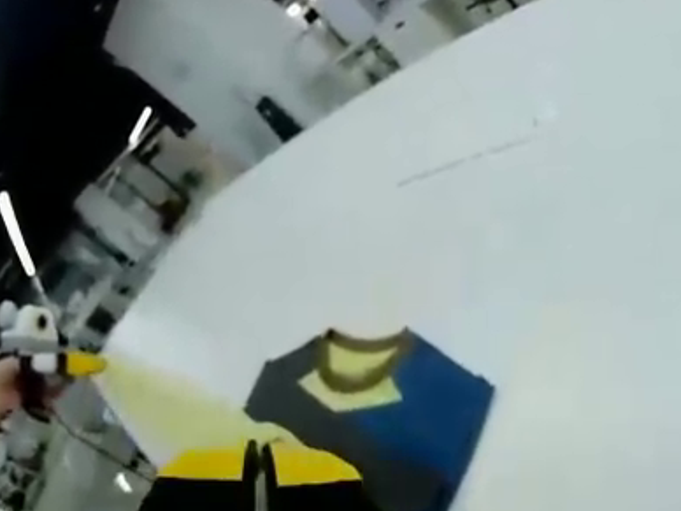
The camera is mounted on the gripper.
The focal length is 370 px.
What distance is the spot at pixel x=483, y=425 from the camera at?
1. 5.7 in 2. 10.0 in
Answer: 2. 10.0 in
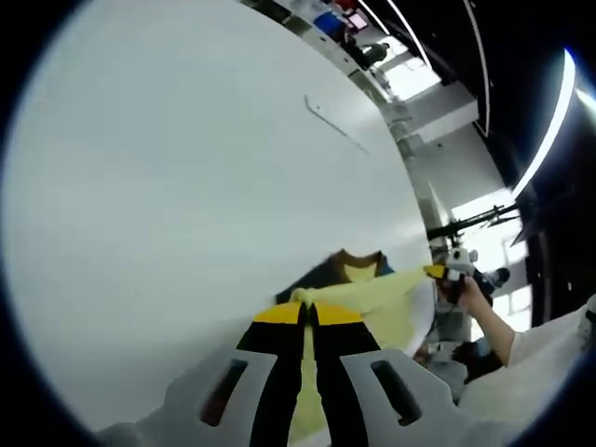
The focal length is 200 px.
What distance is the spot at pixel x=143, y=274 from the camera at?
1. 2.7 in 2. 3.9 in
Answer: 2. 3.9 in
